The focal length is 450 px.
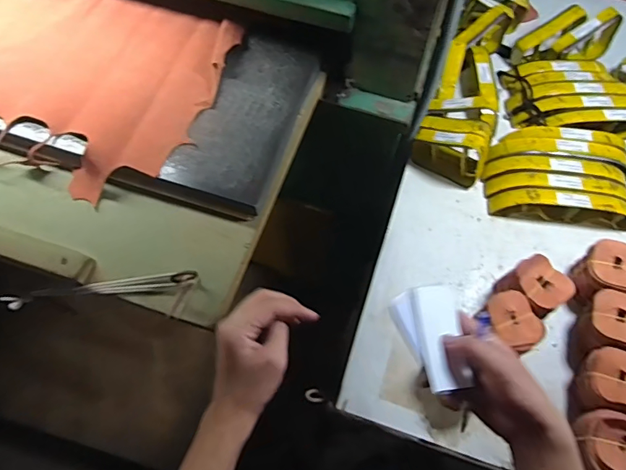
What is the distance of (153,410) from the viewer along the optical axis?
53.09 inches

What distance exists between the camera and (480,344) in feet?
1.439

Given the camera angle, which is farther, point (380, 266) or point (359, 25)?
point (380, 266)

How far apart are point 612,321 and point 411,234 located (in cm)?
29.6

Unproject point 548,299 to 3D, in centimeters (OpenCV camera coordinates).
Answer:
(32.3, 8.6, 61.4)

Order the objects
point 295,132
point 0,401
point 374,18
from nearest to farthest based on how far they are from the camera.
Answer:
point 374,18, point 295,132, point 0,401

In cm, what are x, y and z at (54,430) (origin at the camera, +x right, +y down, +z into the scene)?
(-71.0, 53.4, 130.6)

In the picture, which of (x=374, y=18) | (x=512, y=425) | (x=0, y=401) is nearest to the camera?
(x=512, y=425)

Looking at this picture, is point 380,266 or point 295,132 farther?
point 380,266

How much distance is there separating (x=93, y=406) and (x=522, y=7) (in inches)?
58.24

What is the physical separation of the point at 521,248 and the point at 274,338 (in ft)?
1.545

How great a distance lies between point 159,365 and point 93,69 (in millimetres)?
970

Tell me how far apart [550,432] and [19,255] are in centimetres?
59.8

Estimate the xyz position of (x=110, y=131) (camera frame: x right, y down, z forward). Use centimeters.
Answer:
(-26.6, -13.8, 59.3)

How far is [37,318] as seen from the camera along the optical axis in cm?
130.8

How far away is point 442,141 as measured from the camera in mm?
731

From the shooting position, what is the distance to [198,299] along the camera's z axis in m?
0.537

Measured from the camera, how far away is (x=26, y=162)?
61.0cm

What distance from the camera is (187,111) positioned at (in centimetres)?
61.6

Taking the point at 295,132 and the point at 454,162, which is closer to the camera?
the point at 295,132

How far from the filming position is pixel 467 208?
0.760m

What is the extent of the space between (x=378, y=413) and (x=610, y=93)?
691 mm

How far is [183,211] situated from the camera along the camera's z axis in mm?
594
